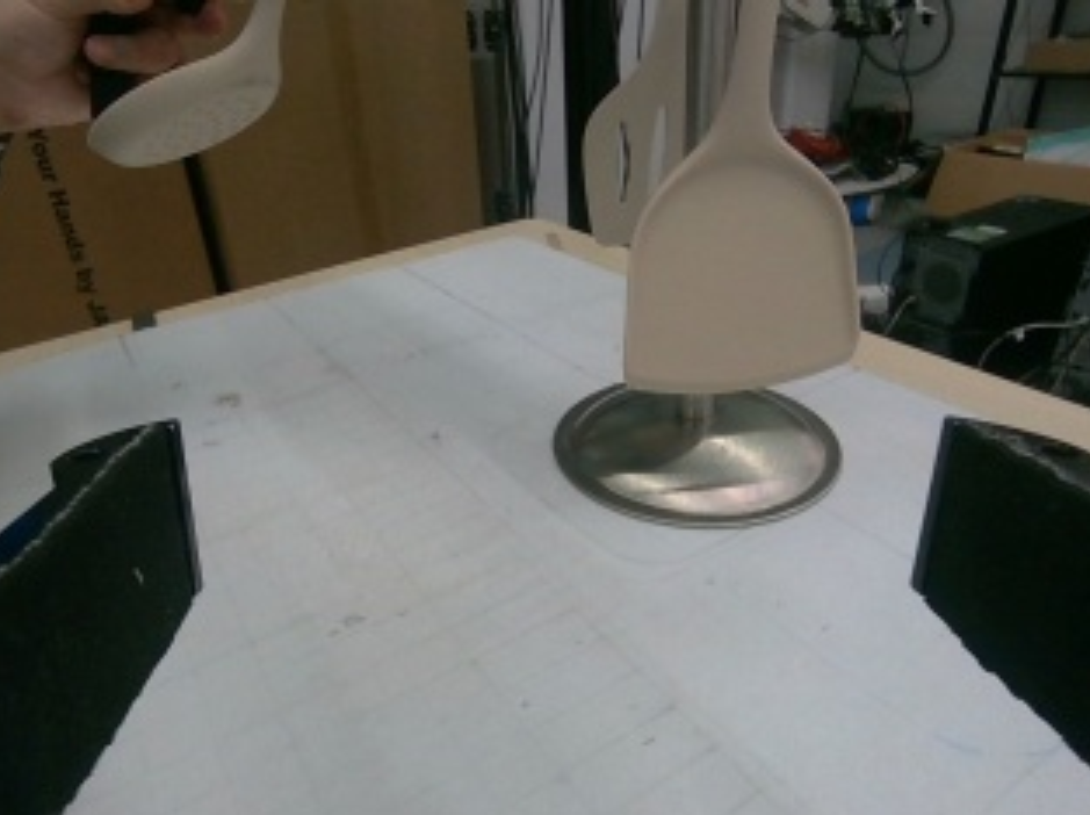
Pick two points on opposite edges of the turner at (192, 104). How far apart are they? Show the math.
Real size ~ 10.0 cm
Edge pixels: (113, 159), (276, 47)
Size in the image = sqrt((276 - 113)**2 + (159 - 47)**2) = 198 px
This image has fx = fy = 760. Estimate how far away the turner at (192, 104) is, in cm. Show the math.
Distance from the camera = focal length * real size / size in the image = 760 * 10.0 / 198 = 38.4 cm
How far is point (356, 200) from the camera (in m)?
2.000
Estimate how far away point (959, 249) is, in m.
1.465
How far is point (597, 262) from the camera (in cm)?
69.2
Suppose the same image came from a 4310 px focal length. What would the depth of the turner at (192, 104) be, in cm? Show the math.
Distance from the camera = focal length * real size / size in the image = 4310 * 10.0 / 198 = 217.7 cm
